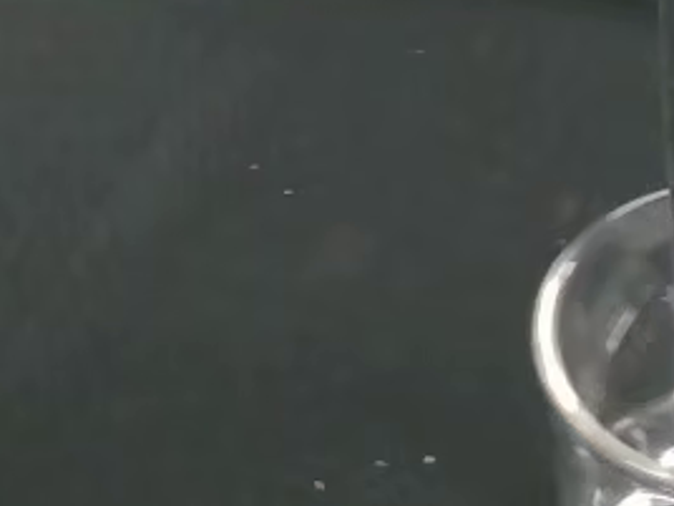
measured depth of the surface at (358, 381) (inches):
14.8
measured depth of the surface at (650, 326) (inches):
11.3
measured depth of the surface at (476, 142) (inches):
16.8
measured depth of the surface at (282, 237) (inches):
16.3
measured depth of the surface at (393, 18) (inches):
18.5
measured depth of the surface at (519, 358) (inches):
14.7
